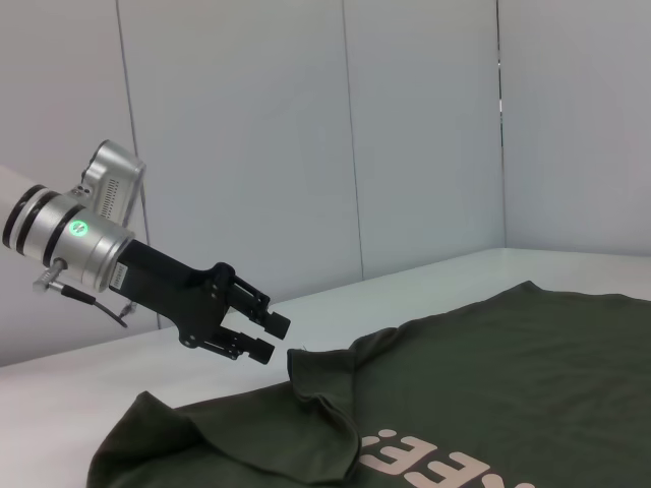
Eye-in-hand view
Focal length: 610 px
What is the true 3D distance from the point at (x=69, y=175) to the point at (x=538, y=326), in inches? Approximately 24.4in.
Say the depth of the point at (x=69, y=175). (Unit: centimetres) Approximately 81.6cm.
